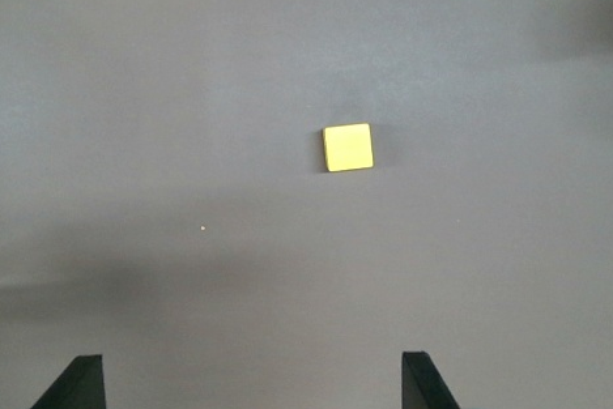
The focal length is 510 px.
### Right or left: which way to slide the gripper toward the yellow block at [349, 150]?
Should be right.

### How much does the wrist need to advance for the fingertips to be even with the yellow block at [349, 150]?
The yellow block at [349, 150]: 41.6cm.

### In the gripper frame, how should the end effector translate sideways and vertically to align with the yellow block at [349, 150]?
Go 8.6cm right and 4.3cm up.

